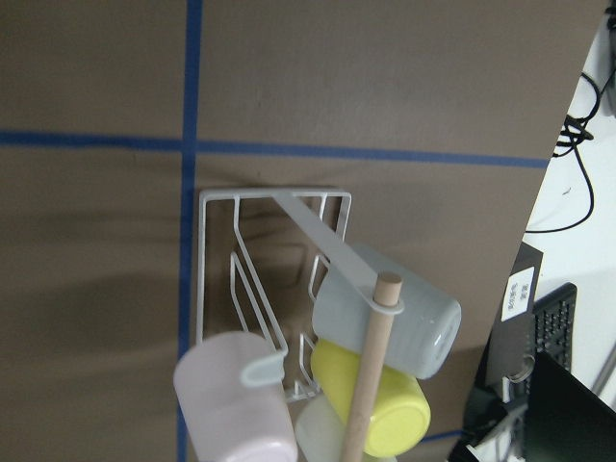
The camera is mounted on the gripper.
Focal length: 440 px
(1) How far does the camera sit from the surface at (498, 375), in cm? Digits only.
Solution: 71.2
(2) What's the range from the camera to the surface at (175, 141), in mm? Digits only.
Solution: 324
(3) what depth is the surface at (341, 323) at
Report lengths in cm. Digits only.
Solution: 29.7
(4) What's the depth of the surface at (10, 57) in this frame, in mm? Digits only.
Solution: 264
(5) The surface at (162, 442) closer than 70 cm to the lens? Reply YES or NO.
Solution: YES
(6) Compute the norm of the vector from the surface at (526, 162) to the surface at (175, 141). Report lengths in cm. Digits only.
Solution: 37.2
